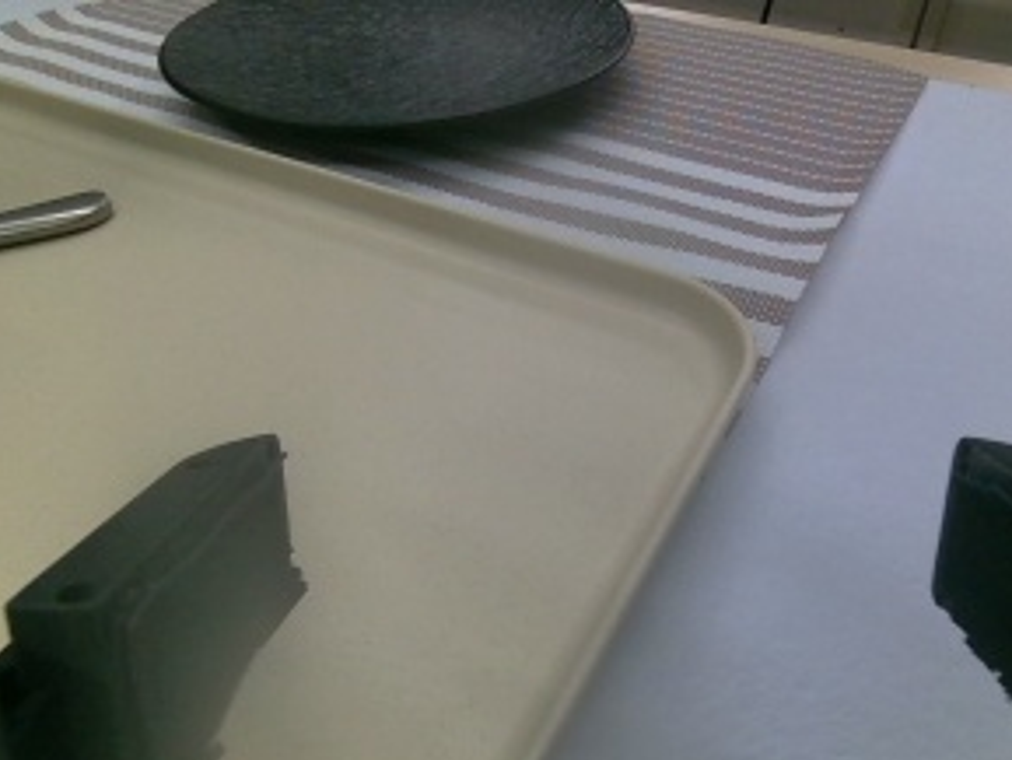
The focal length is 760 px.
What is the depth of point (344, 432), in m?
0.188
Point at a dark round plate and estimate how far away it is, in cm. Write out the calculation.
Position in the image: (288, 61)
Edge pixels: (162, 64), (611, 64)
Apparent size = 611 − 162 = 449 px
Real size ≈ 18.6 cm
Distance = focal length × real size / apparent size = 760 × 18.6 / 449 = 31.5 cm
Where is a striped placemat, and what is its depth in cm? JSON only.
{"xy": [695, 166], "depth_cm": 28.4}
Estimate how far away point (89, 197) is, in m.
0.256
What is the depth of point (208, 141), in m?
0.276
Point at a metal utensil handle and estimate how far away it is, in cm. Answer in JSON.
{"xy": [43, 218], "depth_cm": 24.9}
